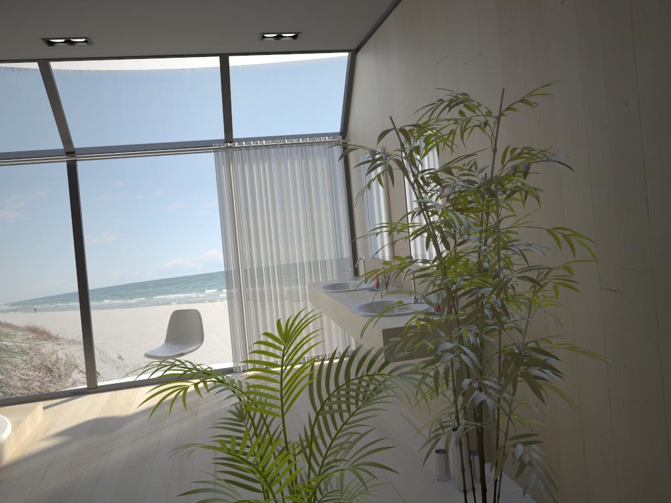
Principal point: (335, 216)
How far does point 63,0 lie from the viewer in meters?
3.37

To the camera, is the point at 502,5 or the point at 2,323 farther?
the point at 2,323

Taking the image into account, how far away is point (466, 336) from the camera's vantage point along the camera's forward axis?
2.04 m

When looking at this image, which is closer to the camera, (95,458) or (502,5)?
(502,5)

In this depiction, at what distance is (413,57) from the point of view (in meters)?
3.64

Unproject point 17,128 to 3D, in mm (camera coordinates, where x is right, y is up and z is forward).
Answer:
(-7586, 2100, 13831)

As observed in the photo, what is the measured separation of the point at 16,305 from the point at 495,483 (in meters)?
14.3

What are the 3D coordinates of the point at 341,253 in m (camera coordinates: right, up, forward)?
(0.06, -0.34, 5.45)

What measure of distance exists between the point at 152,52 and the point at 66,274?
11.4 metres

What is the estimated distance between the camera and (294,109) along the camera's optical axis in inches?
611

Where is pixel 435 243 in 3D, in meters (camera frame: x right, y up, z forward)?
(0.30, -0.08, 1.75)

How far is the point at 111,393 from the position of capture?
501 cm

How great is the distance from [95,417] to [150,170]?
37.4 ft

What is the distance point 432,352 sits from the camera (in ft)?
5.17

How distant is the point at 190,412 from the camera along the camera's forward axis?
14.1 ft

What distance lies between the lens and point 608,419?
208 centimetres

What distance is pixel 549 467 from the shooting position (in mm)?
1687

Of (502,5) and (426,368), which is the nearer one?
(426,368)

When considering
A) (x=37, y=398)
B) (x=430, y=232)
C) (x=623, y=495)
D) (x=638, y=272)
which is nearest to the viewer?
(x=430, y=232)

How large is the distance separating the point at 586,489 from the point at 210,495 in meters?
1.81

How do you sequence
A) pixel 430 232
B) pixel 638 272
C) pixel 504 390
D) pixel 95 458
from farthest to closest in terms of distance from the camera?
pixel 95 458
pixel 638 272
pixel 430 232
pixel 504 390

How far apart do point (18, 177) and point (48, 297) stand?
2973 mm

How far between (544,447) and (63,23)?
3.68 meters
